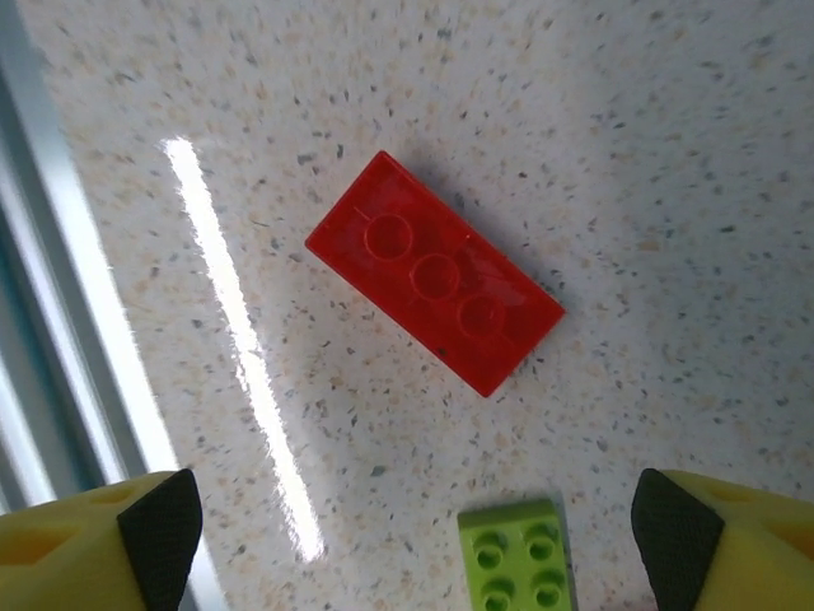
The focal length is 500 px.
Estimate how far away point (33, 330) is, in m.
0.159
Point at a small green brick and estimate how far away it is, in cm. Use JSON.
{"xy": [510, 544], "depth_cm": 15.4}
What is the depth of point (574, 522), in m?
0.164
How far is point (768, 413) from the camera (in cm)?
15.8
